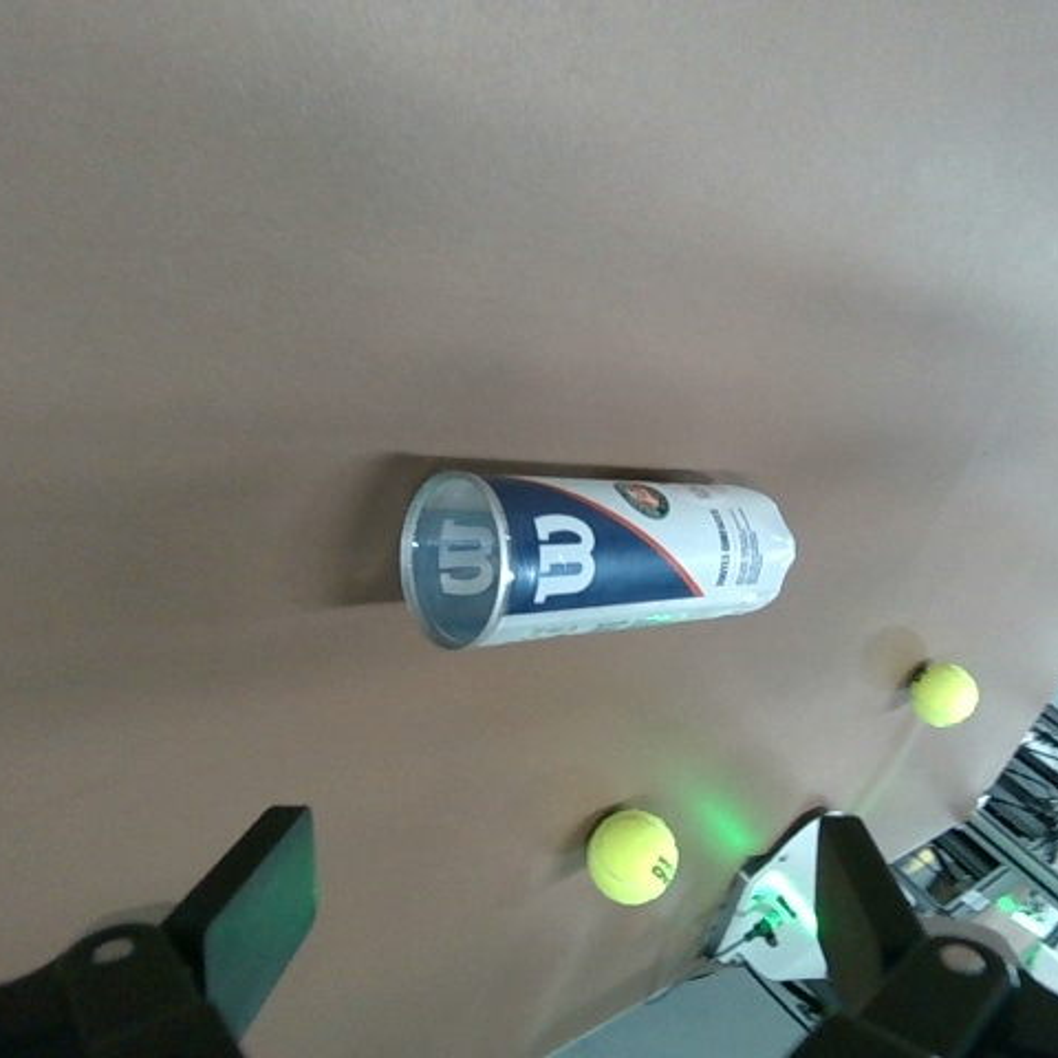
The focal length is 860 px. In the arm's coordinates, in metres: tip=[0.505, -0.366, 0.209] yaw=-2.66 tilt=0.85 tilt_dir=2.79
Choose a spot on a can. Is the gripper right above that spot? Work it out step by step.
Can: pixel (596, 558)
Where the gripper would land: (213, 416)
Gap right in the image ~ 0.117 m
Gap up in the image ~ -0.086 m
Image right, in the arm's axes = (cos(yaw), sin(yaw)) = (cos(-2.66), sin(-2.66)) = (-0.886, -0.463)
Image up, in the arm's axes = (-sin(yaw), cos(yaw)) = (0.463, -0.886)
Move = gap right * image right + gap up * image up = 0.117 * (-0.886, -0.463) + (-0.086) * (0.463, -0.886) = (-0.143, 0.022) m
Target = tip + move = (0.505, -0.366) + (-0.143, 0.022) = (0.362, -0.344) m
Length of the move = sqrt((-0.143)**2 + 0.022**2) = 0.145 m
Lined up (within 0.02 m)? 0.145 >= 0.02, so no
